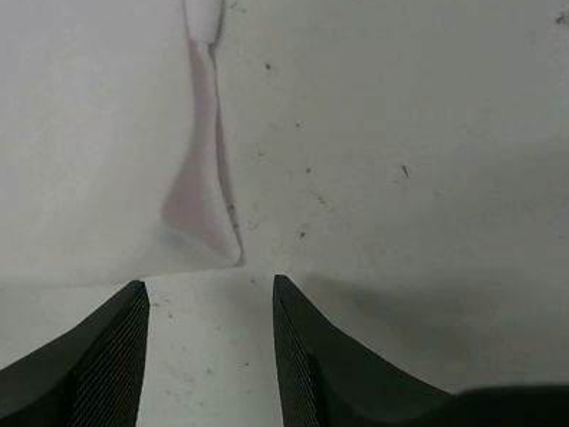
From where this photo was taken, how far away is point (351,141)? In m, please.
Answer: 0.141 m.
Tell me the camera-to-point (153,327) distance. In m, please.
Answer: 0.204 m.
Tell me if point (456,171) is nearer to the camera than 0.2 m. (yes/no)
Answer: Yes.
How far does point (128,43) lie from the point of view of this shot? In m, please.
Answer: 0.190 m.
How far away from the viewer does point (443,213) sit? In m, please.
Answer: 0.129 m.
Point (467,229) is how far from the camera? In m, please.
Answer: 0.126 m.
